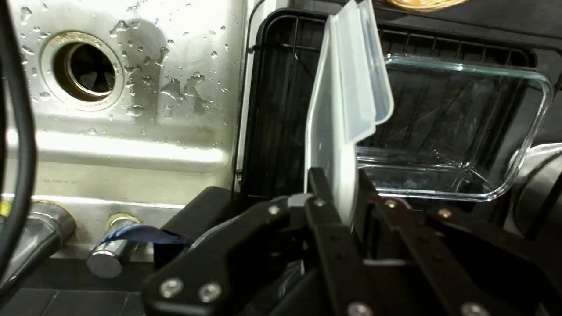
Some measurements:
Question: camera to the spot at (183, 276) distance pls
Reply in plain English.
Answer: The distance from the camera to the spot at (183, 276) comes out to 8.6 centimeters.

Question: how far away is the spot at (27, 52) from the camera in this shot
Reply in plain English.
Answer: Measured from the camera, the spot at (27, 52) is 45.8 centimeters away.

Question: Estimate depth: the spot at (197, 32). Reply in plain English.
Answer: The spot at (197, 32) sits 45.6 centimeters from the camera.

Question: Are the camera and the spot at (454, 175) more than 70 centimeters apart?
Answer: nope

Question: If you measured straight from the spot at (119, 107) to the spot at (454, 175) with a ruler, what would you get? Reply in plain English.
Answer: A string stretched from the spot at (119, 107) to the spot at (454, 175) would measure 47.6 centimeters.

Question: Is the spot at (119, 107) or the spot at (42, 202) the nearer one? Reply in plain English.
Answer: Between the spot at (119, 107) and the spot at (42, 202), the one more in the foreground is the spot at (42, 202).

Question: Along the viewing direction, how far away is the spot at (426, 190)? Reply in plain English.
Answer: The camera is separated from the spot at (426, 190) by 32.5 centimeters.

